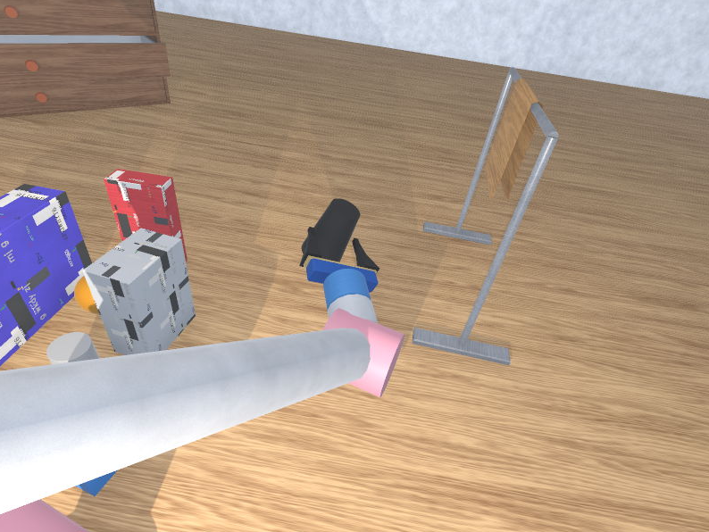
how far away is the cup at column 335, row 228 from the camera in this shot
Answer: About 63.4 cm.
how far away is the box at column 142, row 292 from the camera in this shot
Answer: About 49.9 cm.
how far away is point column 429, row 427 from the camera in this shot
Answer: About 54.3 cm.
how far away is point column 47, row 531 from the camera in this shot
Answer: About 24.4 cm.
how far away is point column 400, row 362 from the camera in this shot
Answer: About 62.3 cm.
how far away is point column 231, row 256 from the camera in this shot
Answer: About 77.7 cm.
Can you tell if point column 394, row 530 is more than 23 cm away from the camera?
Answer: Yes.
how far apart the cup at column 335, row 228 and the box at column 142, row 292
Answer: About 28.9 cm.
